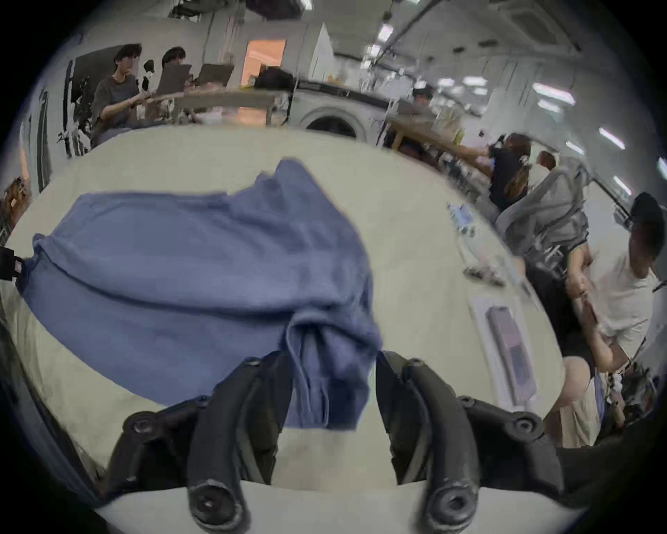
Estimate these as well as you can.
Which one's further back, point column 311, row 405 or point column 469, row 194?
a. point column 311, row 405
b. point column 469, row 194

b.

Which one's further back, point column 447, row 395 or point column 195, row 326?
a. point column 447, row 395
b. point column 195, row 326

b.

Which one's further back, point column 454, row 265 or point column 344, row 327?
a. point column 454, row 265
b. point column 344, row 327

a.

